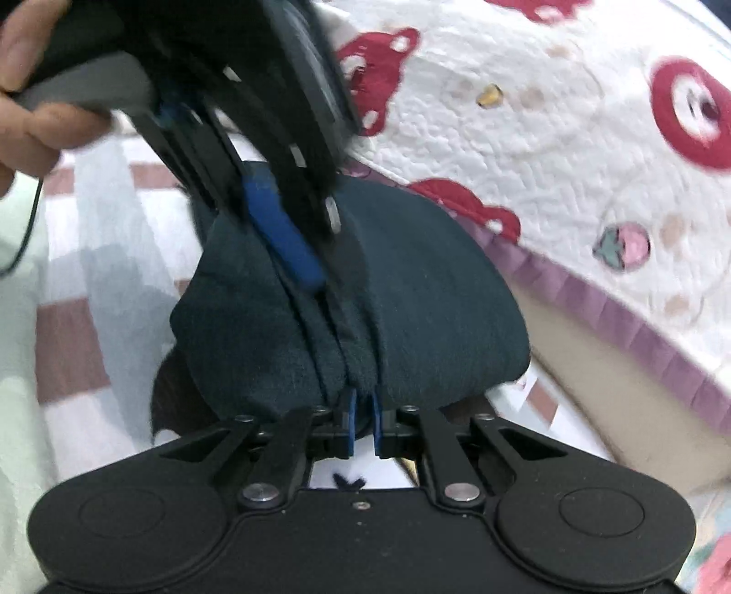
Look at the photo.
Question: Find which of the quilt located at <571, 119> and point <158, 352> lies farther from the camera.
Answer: the quilt located at <571, 119>

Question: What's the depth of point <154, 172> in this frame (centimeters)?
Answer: 30.0cm

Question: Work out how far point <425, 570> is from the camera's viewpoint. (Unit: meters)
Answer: 0.039m

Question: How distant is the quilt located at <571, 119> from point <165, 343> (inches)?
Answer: 19.8in

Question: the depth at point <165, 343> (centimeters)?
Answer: 18.1cm

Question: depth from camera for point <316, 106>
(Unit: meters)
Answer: 0.074m

